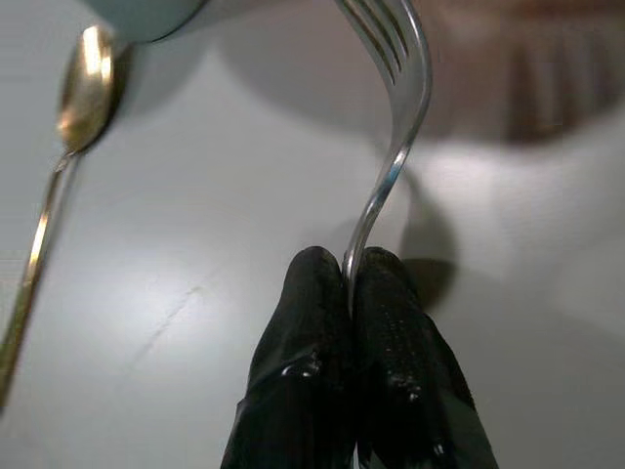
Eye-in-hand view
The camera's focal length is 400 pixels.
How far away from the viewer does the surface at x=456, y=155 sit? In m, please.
0.106 m
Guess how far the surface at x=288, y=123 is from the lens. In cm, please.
13.0 cm
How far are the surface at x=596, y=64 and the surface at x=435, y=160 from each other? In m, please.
0.044 m
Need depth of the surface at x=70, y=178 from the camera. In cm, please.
17.2 cm
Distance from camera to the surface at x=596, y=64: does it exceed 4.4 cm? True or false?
true
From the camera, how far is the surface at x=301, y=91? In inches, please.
5.1 in
